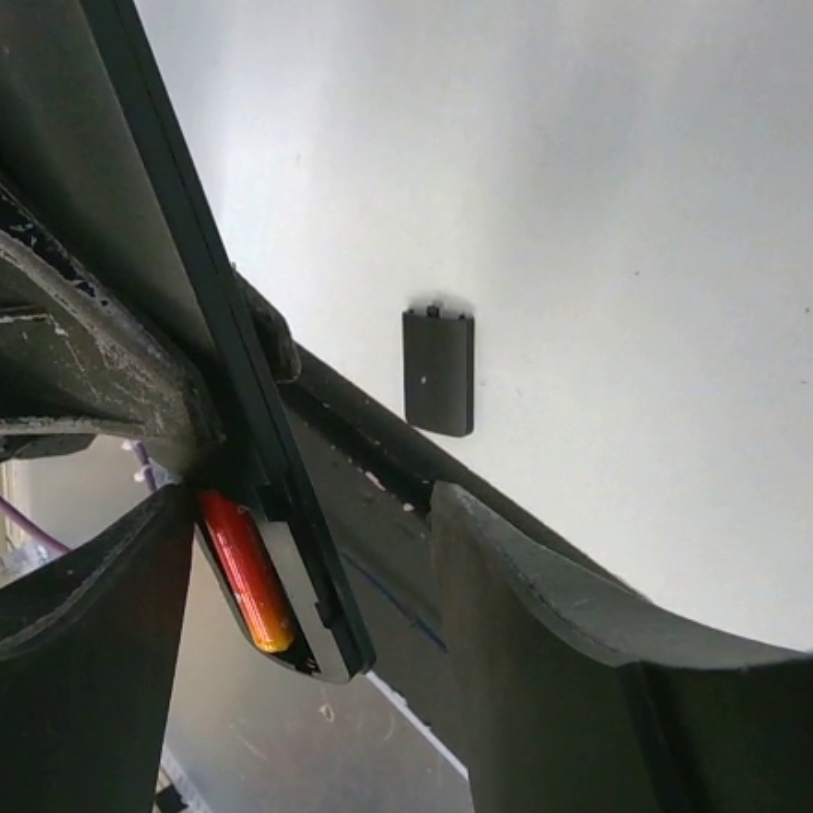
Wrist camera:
To center the gripper on the red-orange battery, go left or right? -> Should be left.
How far does the camera sit from the red-orange battery? -> Maybe 14.3 cm.
